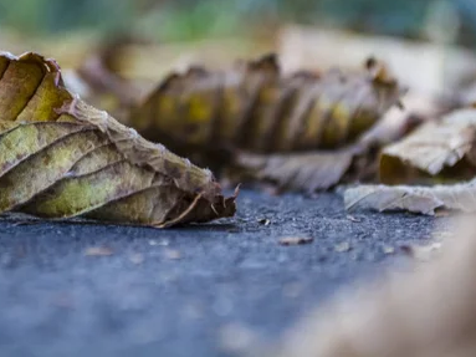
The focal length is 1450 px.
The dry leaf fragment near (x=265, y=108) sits 19.3 inches from the camera.
